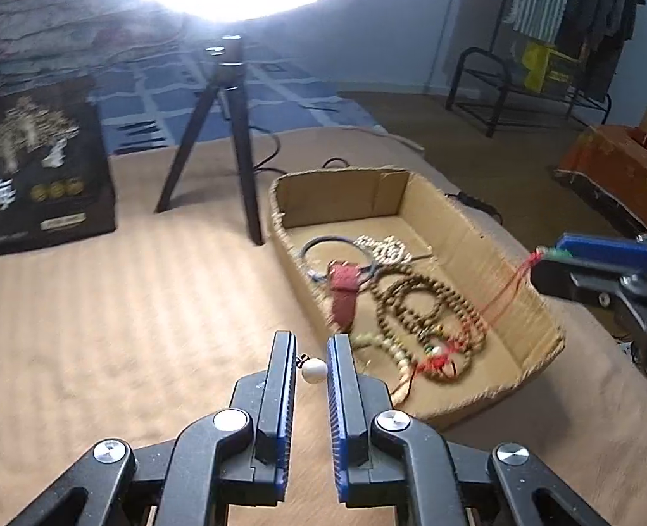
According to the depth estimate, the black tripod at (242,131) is 34.9 centimetres from the camera.
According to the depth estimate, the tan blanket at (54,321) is 27.0 centimetres from the camera.
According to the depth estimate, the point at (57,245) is 33.6 centimetres from the camera.
